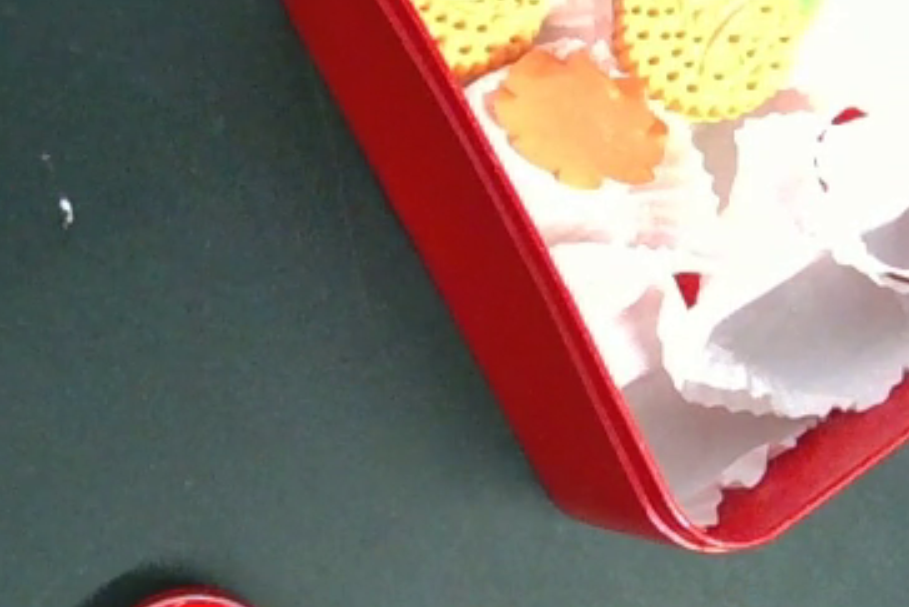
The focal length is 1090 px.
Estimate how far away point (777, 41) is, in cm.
27.8
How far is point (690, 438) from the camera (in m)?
0.278
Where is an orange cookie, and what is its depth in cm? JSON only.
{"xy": [580, 123], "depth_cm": 27.3}
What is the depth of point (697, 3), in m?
0.274
